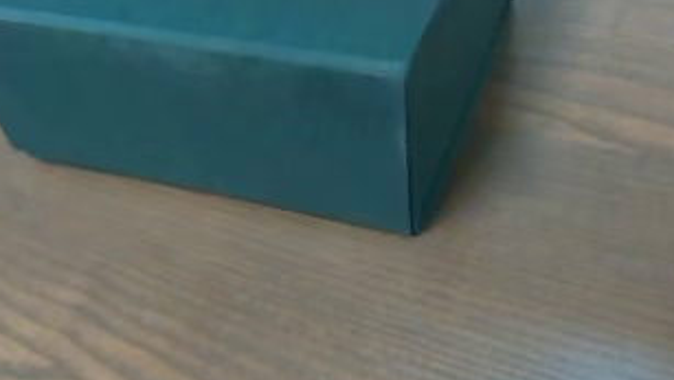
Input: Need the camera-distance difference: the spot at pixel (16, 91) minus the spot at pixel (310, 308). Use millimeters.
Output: 42
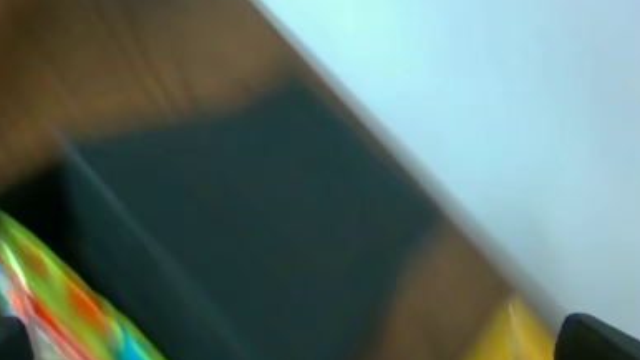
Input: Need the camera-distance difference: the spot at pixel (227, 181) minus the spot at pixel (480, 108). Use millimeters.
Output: -82
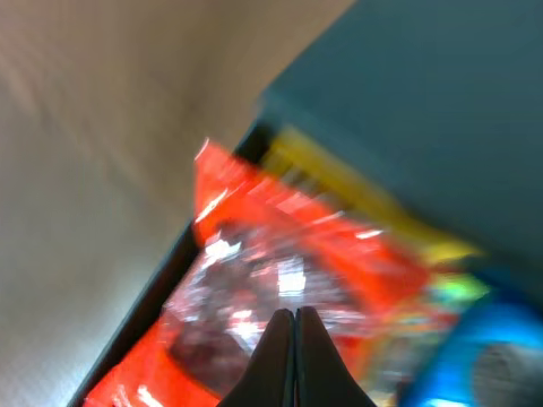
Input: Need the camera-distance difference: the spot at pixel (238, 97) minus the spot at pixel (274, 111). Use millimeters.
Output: 90
